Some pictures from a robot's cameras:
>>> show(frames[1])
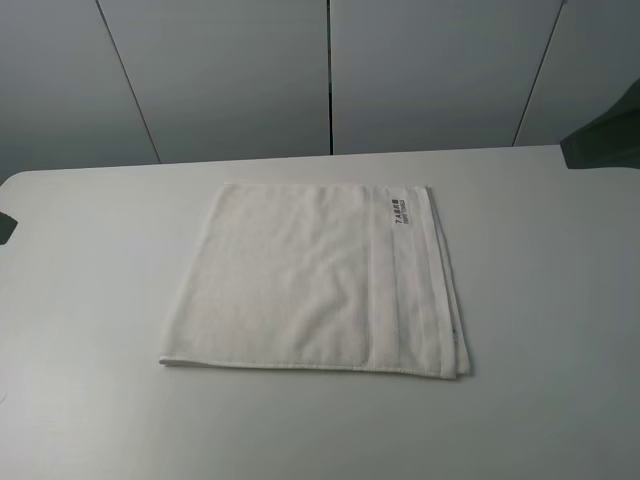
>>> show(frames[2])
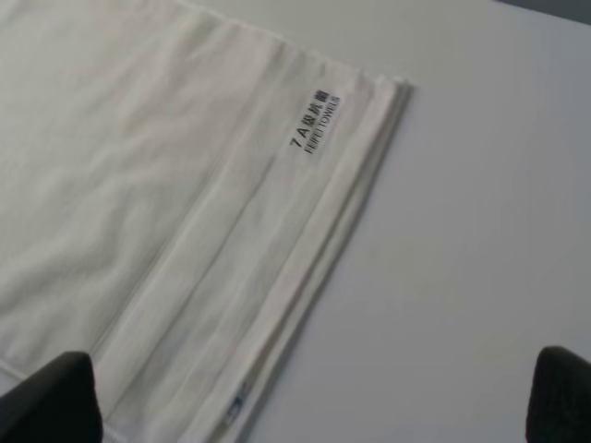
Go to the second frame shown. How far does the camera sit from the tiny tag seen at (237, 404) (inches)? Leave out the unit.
14.5
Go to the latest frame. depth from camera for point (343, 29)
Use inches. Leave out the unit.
19.1
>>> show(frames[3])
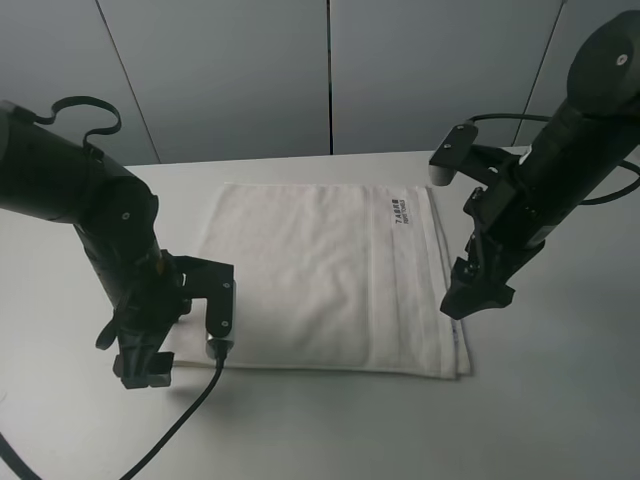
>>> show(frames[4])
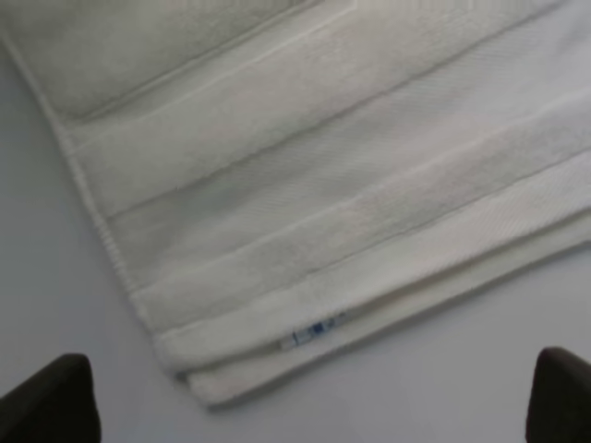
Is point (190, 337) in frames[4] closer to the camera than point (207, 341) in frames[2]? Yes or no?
Yes
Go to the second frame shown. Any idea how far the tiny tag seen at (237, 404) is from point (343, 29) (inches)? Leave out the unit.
12.5
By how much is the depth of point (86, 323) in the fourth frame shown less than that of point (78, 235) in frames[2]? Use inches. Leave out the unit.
8.0
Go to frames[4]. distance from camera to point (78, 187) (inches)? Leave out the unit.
8.4
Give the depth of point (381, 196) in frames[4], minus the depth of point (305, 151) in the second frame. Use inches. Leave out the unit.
-9.4
